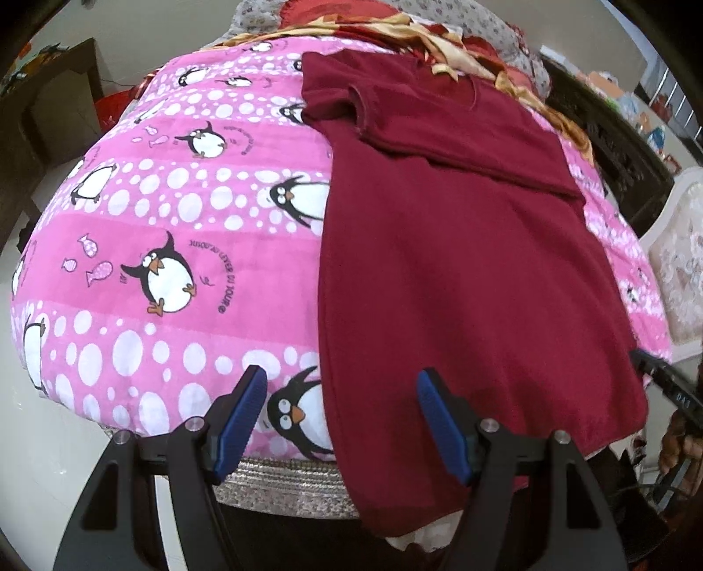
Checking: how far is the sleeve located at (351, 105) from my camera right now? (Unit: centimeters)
21 cm
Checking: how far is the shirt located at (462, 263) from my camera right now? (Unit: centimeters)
17 cm
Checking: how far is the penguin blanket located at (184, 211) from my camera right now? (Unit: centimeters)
16 cm
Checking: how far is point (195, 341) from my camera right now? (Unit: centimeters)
13 cm
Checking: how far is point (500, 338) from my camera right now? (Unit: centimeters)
15 cm
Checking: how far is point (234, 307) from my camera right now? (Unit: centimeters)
14 cm
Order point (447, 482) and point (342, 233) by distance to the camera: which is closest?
Point (447, 482)
